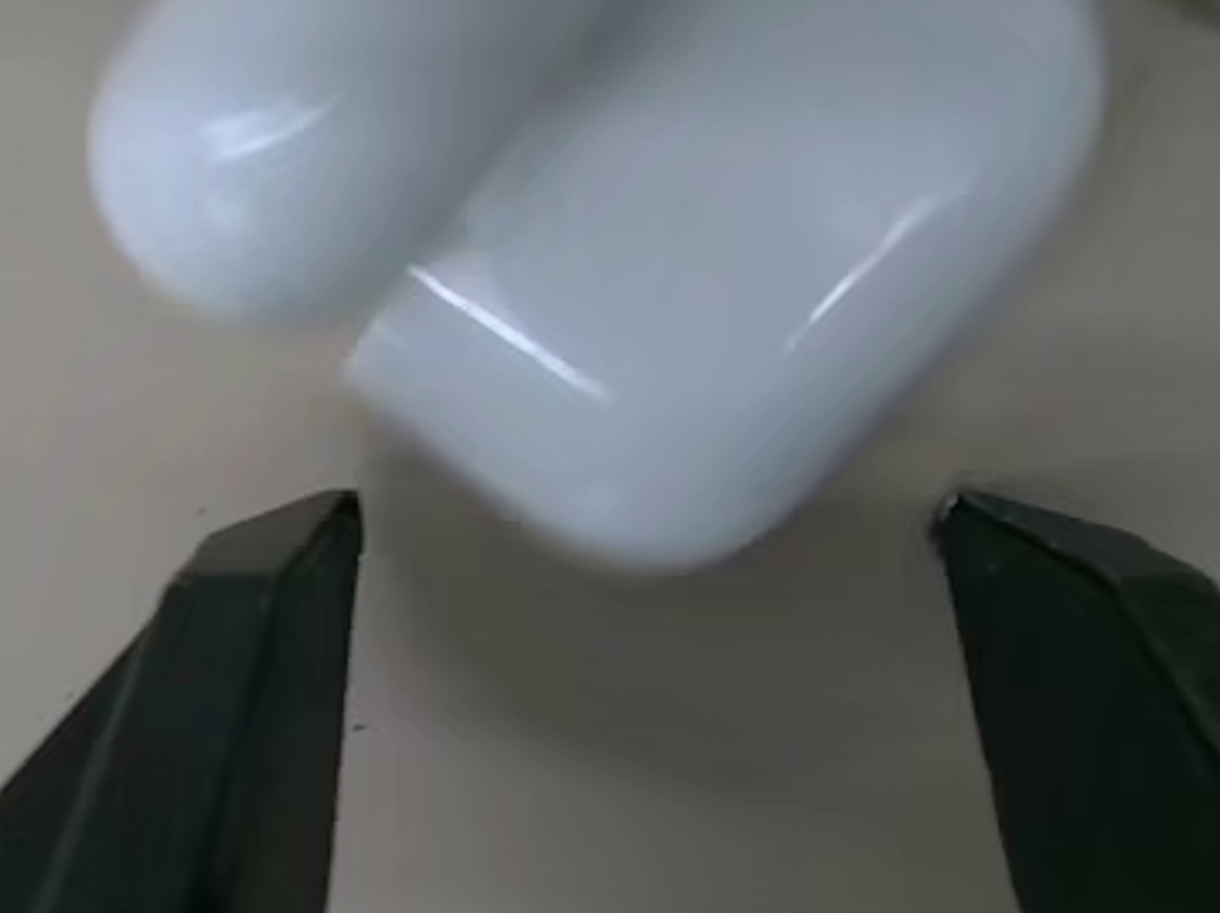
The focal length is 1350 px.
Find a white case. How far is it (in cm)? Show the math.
Position in the image: (744, 229)
Opposite edges: (590, 73), (948, 340)
Size in the image = sqrt((948 - 590)**2 + (340 - 73)**2) = 447 px
Actual size ~ 2.6 cm
Distance from the camera = focal length * actual size / size in the image = 1350 * 2.6 / 447 = 7.9 cm
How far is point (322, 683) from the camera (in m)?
0.089
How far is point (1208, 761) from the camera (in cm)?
6.8
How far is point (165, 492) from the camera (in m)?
0.098
